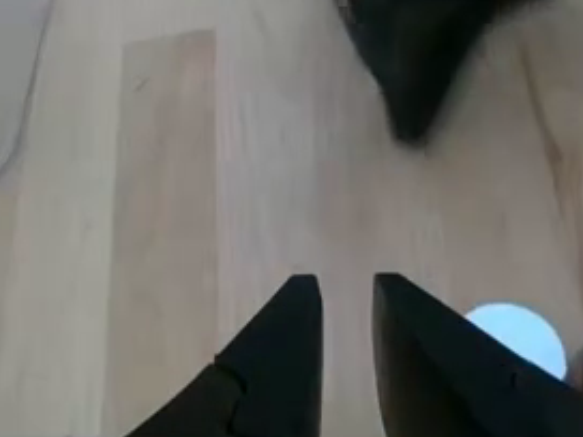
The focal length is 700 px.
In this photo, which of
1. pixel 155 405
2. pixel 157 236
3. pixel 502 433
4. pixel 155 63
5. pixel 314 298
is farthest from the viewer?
pixel 155 63

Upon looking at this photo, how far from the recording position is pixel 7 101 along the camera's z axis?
34.3 centimetres

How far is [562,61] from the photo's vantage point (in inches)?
11.86

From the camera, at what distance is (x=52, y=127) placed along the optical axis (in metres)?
0.332

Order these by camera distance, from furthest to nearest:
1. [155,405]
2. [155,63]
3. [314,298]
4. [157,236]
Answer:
[155,63]
[157,236]
[155,405]
[314,298]

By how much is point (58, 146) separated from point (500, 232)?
0.203m

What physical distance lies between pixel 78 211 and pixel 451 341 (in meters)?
0.258

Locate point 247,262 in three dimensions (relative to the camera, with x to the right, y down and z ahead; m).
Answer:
(-0.018, 0.018, 0.289)

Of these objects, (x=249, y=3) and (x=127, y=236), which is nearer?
(x=127, y=236)

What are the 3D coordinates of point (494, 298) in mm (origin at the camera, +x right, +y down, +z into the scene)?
(76, 30, 266)

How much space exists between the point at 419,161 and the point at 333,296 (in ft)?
0.224

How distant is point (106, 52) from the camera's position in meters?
0.345

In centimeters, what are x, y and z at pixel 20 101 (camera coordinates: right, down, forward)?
(-13.6, -5.9, 34.2)

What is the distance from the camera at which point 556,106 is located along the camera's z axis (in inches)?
11.56

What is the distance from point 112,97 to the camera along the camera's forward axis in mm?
333

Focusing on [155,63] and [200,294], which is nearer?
[200,294]

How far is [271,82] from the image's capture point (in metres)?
0.321

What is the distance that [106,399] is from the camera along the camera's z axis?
276 mm

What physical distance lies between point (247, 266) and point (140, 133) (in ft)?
0.284

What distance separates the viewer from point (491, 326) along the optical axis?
0.540ft

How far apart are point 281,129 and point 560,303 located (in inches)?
5.33

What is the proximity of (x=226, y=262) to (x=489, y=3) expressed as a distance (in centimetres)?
14.5

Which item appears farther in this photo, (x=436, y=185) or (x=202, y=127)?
(x=202, y=127)
